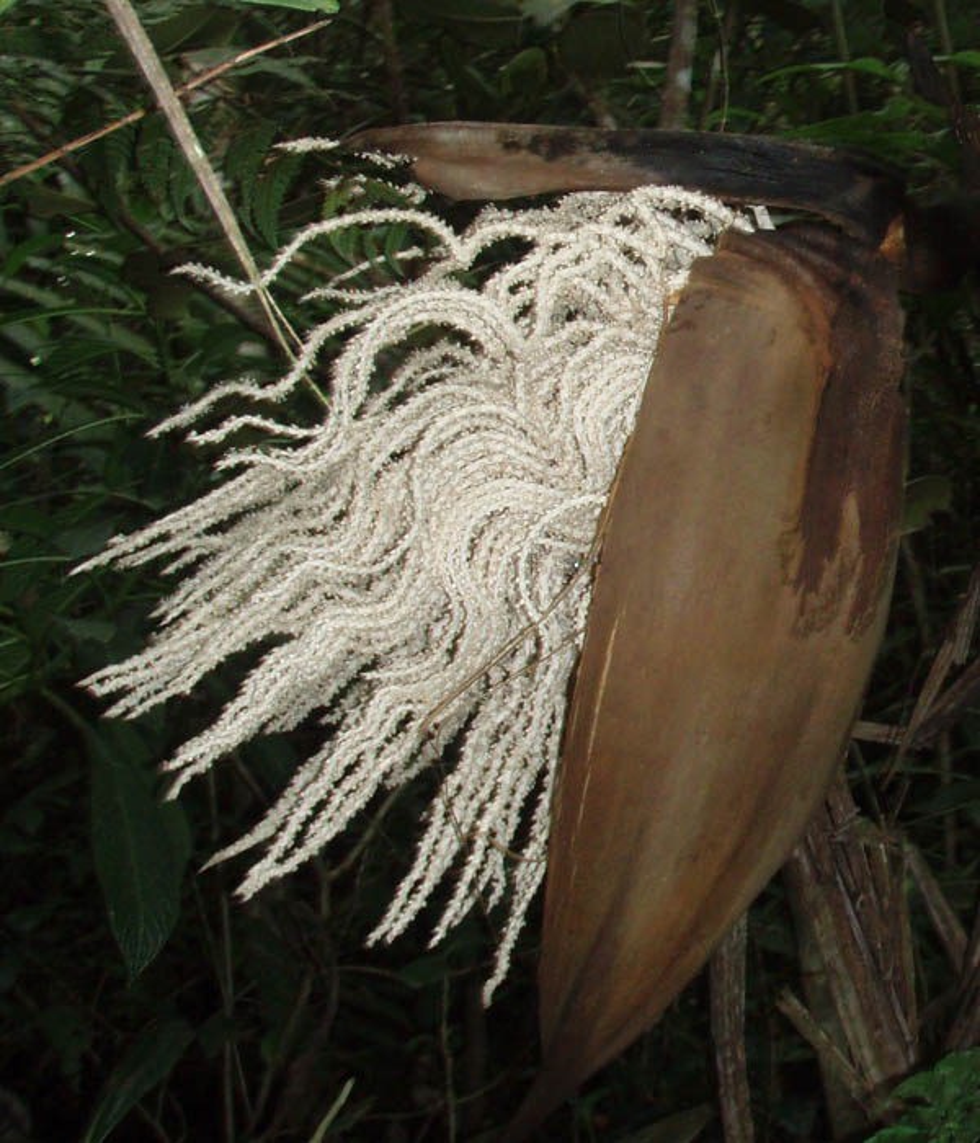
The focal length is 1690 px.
Q: Give your best guess for how wide the green leaf at (134, 845) is.
A: ~2.5 inches.
Q: What depth would a depth sensor at the camera report for the white flowering tassel?
A: ~34.6 inches.
